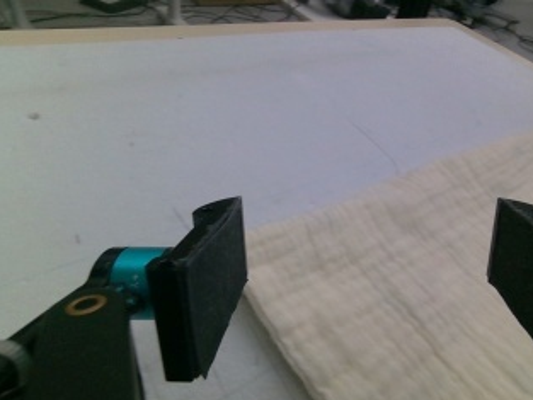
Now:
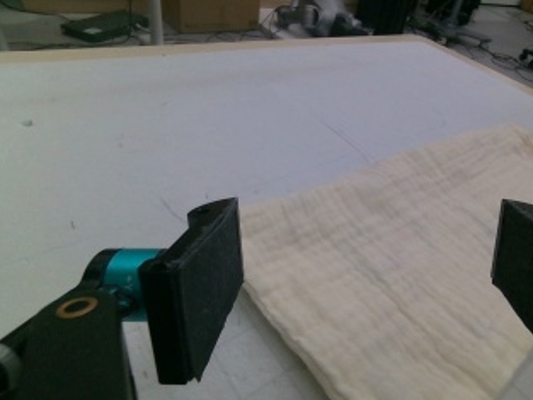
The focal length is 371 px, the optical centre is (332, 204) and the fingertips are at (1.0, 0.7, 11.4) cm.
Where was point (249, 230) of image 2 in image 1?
[270, 254]
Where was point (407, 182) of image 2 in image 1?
[443, 198]
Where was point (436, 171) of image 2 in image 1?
[474, 183]
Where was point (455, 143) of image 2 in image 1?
[494, 151]
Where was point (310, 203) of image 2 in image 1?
[337, 222]
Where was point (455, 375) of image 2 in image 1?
out of view
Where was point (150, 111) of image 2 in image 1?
[164, 103]
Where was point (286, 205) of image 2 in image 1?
[311, 224]
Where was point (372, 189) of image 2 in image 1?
[405, 206]
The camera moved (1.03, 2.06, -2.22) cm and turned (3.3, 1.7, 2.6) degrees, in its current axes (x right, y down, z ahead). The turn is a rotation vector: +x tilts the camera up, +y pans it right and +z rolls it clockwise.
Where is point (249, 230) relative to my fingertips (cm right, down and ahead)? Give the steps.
Same point in image 1: (270, 254)
Lens distortion: small
Corrected for the turn = (270, 254) rotated by (-3.3, -1.7, -2.6) degrees = (261, 279)
Parallax in y = 279 - 230 = 49 px
Pixels from centre = 279 - 204 = 75 px
Depth = (focal length · move down - pixels from centre · move ahead) / parallax = (371 · 2.06 - 75 · (-2.22)) / 49 = (764.26 - (-166.5)) / 49 = 930.76 / 49 = 19.0 cm
Right of the camera = (x - centre x) · depth / focal length = (249 - 332) · 19.0 / 371 = -4.3 cm
Down from the camera = (y - centre y) · depth / focal length = (230 - 204) · 19.0 / 371 = 1.3 cm
Offset = (right, down, depth) - fingertips = (-4.3, 1.3, 19.0) - (1.0, 0.7, 11.4) = (-5.3, 0.6, 7.6) cm
Between the fingers? no
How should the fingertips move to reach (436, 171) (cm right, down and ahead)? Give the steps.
Same point in image 1: (474, 183)
Lens distortion: small
Corrected for the turn = (474, 183) rotated by (-3.3, -1.7, -2.6) degrees = (461, 198)
Parallax in y = 198 - 171 = 27 px
Pixels from centre = 198 - 204 = -6 px
Depth = (focal length · move down - pixels from centre · move ahead) / parallax = (371 · 2.06 - (-6) · (-2.22)) / 27 = (764.26 - 13.32) / 27 = 750.94 / 27 = 27.8 cm
Right of the camera = (x - centre x) · depth / focal length = (436 - 332) · 27.8 / 371 = 7.8 cm
Down from the camera = (y - centre y) · depth / focal length = (171 - 204) · 27.8 / 371 = -2.5 cm
Offset = (right, down, depth) - fingertips = (7.8, -2.5, 27.8) - (1.0, 0.7, 11.4) = (6.8, -3.2, 16.4) cm
Between the fingers? no
